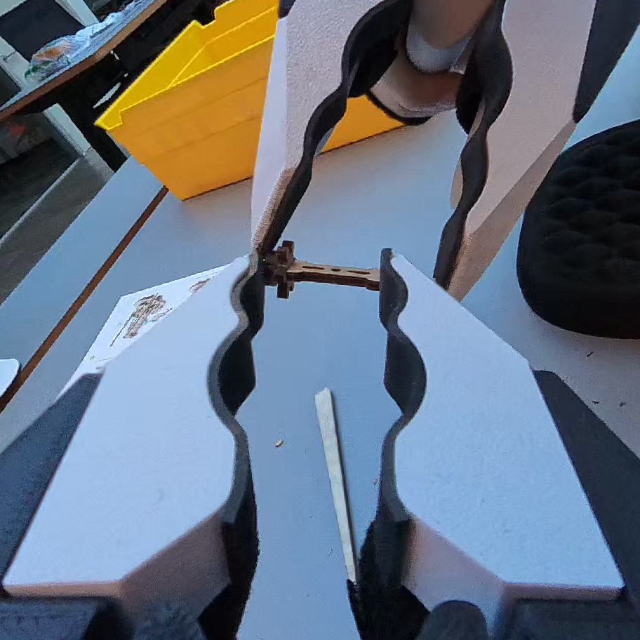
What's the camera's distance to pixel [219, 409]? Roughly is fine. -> 9 cm
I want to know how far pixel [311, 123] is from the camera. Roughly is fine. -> 15 cm
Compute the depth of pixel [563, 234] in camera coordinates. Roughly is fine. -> 24 cm
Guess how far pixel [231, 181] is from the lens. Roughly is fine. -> 52 cm
